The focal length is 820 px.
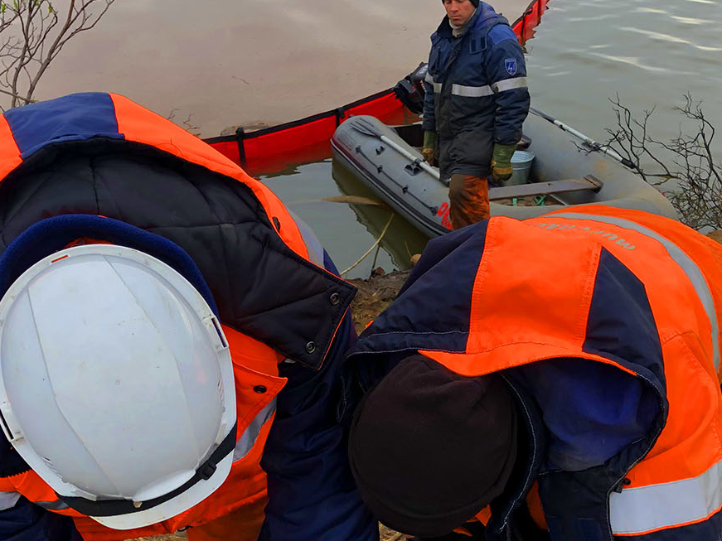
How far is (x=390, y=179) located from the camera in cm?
756

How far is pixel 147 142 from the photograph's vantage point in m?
1.39

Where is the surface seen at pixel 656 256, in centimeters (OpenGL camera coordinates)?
(59, 3, -169)

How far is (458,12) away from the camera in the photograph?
19.2ft

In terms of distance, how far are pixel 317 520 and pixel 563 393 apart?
606mm

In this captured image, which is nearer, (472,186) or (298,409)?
(298,409)

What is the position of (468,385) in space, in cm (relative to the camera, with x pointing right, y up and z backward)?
(18, -20, -143)

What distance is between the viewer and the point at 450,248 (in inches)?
69.6

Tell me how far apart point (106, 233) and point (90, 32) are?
12.0m

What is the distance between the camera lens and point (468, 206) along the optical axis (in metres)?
6.47

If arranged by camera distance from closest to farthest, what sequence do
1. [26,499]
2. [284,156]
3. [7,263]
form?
[7,263]
[26,499]
[284,156]

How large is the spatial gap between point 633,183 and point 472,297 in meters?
5.34

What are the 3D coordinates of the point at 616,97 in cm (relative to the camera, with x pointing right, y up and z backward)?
(297, 201, -1005)

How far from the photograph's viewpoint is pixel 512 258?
1.56 metres

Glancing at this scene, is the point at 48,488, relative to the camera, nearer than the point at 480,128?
Yes

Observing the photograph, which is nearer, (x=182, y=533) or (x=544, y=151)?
(x=182, y=533)

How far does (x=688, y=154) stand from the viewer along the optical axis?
7.43m

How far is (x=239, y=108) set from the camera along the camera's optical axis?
421 inches

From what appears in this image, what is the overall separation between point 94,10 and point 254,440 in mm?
13063

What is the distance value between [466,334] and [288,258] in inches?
13.9

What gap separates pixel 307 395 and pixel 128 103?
68cm

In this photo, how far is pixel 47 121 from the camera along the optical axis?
1.41 metres

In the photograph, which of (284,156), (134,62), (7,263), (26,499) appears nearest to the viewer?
(7,263)
